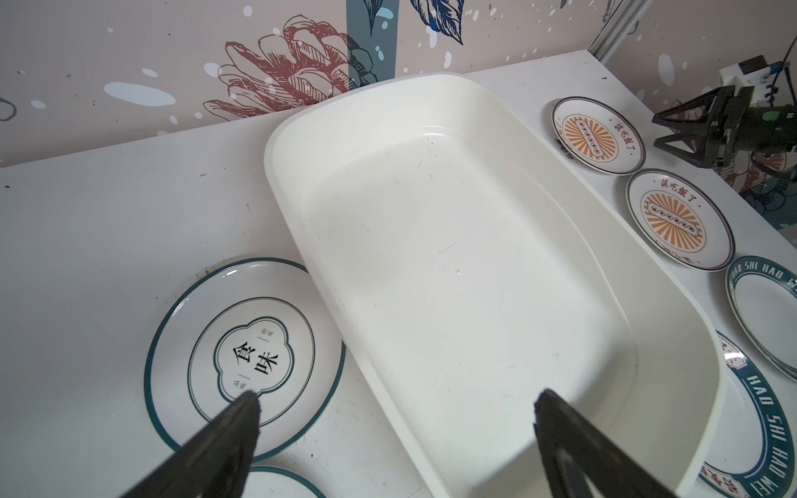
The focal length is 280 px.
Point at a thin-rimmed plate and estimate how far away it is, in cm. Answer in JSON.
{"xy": [247, 333], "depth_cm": 29.3}
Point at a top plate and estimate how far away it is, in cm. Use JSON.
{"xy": [596, 133], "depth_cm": 53.8}
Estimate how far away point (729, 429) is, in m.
0.328
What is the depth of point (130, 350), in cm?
27.3
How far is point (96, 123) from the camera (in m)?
0.352
